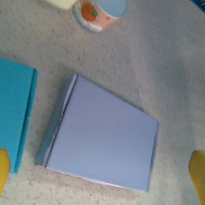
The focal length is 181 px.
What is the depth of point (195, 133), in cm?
49.1
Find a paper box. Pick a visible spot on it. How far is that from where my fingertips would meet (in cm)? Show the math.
Where the fingertips would meet: pixel (98, 159), depth ~ 9.3 cm
Paper box: pixel (100, 143), depth ~ 27.0 cm
Ahead = object depth - fingertip depth = 27.0 - 9.3 = 17.7 cm
Right of the fingertips ~ 0.5 cm
Down from the fingertips ~ 4.0 cm
Distance = sqrt(ahead**2 + right**2 + down**2) = sqrt(17.7**2 + 0.5**2 + 4.0**2) = 18.2 cm
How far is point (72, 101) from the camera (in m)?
0.254
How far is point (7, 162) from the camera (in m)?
0.092
